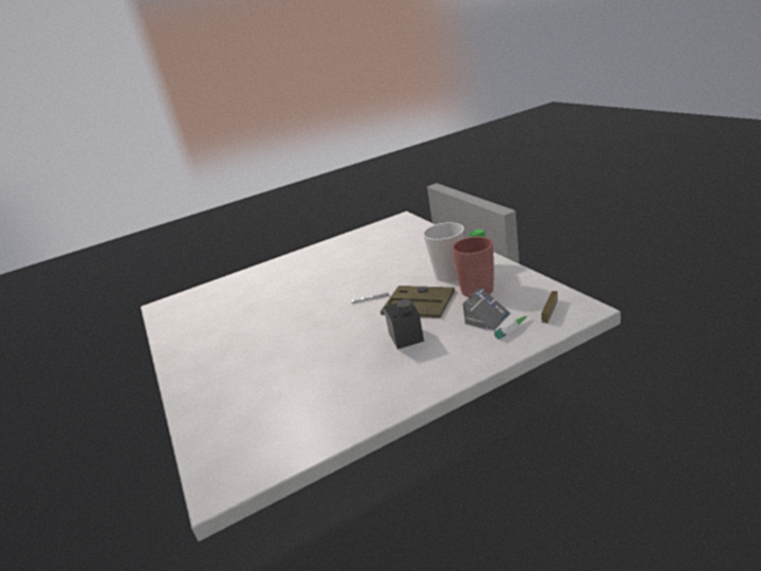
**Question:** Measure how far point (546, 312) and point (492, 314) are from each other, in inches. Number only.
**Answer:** 4

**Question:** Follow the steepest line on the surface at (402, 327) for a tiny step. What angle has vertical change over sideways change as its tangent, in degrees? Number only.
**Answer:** 90

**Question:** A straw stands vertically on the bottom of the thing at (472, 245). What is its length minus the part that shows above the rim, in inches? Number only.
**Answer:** 4

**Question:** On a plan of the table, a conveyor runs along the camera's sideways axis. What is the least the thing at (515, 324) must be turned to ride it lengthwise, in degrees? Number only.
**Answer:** 37

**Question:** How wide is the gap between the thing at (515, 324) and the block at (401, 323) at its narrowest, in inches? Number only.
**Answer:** 5

